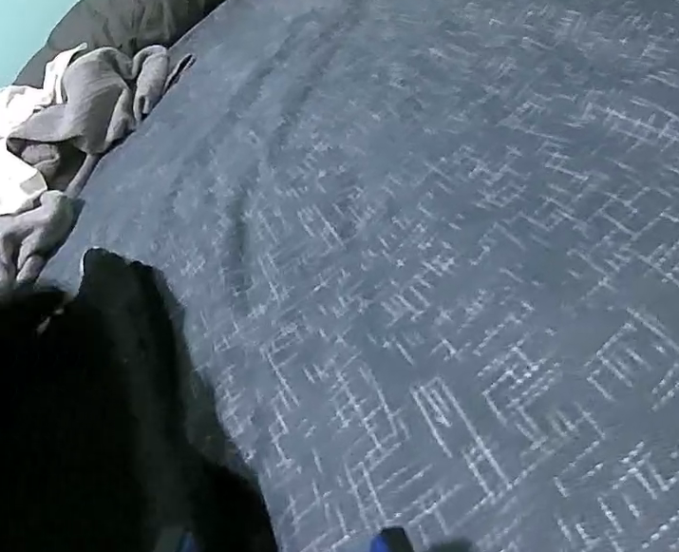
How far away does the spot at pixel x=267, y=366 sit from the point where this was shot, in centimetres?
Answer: 22.8 cm
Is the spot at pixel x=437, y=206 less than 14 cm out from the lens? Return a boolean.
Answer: false
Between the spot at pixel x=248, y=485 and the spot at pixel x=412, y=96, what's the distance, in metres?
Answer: 0.211 m
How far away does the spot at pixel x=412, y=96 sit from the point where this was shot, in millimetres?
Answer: 298 mm
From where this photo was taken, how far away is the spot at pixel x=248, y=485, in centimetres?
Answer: 18.9 cm
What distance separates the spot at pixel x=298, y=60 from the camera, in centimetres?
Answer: 45.1 cm
